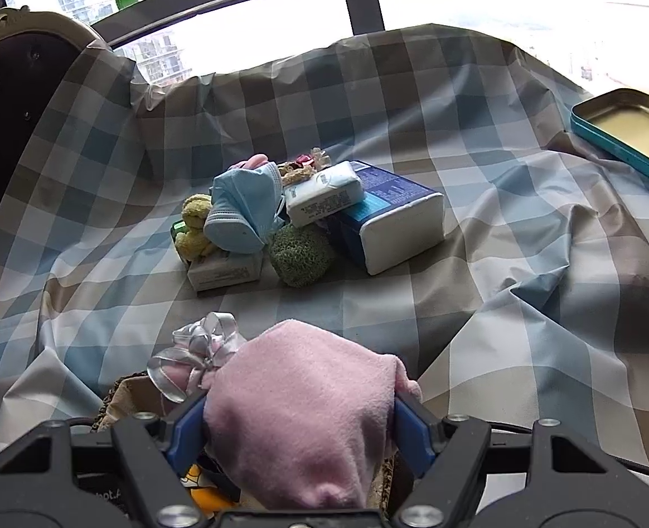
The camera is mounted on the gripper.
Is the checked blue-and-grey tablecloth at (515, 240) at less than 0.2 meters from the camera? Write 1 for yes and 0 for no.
0
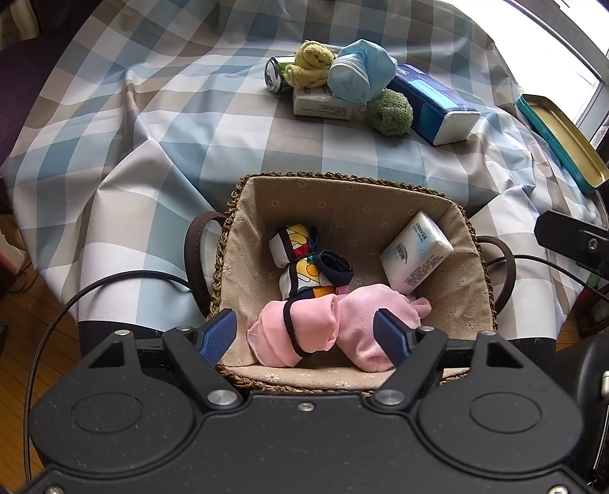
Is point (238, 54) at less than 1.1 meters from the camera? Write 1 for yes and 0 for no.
1
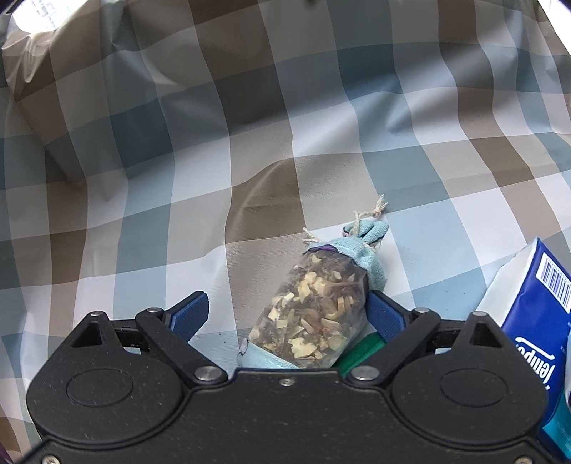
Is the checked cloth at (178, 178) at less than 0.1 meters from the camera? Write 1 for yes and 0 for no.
0
